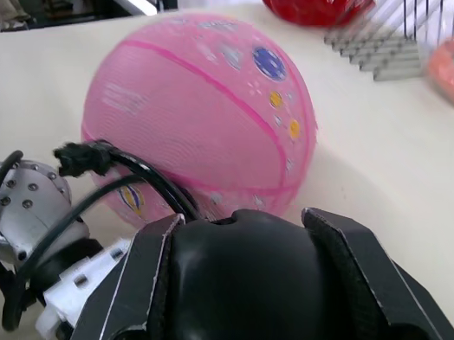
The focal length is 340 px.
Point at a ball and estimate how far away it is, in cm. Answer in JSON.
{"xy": [193, 109], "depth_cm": 20.0}
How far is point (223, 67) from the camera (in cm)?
20.7
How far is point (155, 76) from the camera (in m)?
0.207
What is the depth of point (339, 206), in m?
0.336
